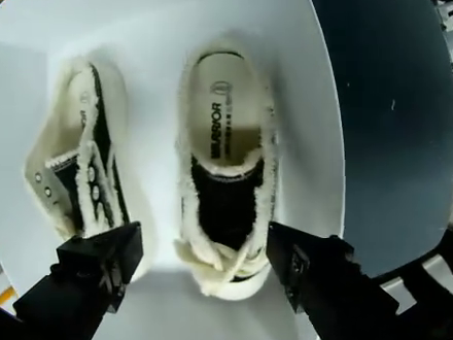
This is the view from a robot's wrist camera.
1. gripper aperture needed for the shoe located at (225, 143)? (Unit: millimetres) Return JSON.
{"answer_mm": 58}
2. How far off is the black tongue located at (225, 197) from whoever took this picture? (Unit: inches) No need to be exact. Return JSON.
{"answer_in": 6}
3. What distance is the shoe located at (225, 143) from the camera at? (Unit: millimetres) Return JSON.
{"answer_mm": 197}
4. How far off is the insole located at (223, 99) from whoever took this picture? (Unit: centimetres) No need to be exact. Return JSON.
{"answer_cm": 19}
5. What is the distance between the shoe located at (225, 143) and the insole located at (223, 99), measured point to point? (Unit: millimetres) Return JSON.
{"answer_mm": 40}
